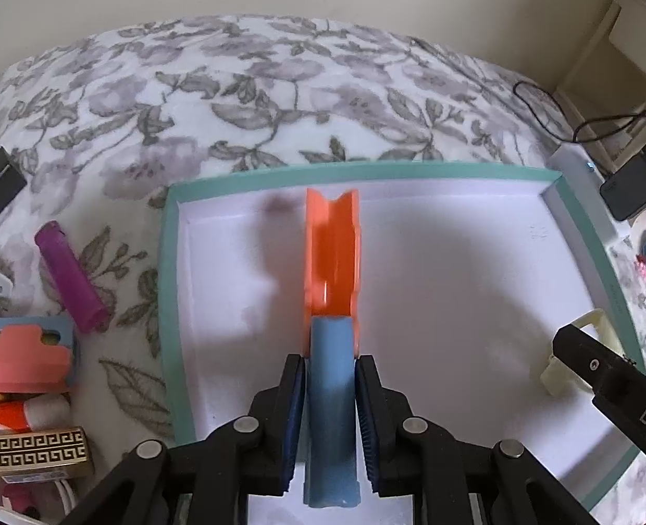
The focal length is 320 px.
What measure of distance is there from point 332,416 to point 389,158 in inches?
6.79

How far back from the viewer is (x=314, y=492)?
84 millimetres

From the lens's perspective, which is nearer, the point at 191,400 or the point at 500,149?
the point at 191,400

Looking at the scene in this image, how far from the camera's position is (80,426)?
10.4 centimetres

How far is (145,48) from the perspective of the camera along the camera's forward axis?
0.256 metres

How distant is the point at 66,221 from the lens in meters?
0.155

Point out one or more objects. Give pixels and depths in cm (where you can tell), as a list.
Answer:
- shallow tray (175,277): 12.8 cm
- magenta tube (71,277): 13.2 cm
- cloth (269,84): 23.4 cm
- clip (331,277): 12.6 cm
- black-and-gold box (24,450)

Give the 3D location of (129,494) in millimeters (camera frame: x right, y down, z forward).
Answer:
(-45, 53, 49)

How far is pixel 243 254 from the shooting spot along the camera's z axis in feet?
0.526

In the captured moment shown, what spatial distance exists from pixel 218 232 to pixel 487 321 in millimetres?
158

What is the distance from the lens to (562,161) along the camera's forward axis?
0.252m

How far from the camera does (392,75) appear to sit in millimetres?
273

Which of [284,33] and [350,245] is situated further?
[284,33]

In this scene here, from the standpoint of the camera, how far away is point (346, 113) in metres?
0.228

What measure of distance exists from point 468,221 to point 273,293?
13.4 centimetres

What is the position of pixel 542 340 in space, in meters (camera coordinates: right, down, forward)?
(0.140, 0.048, 0.166)

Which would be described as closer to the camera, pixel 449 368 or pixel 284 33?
pixel 449 368

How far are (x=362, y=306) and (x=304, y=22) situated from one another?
0.357 meters
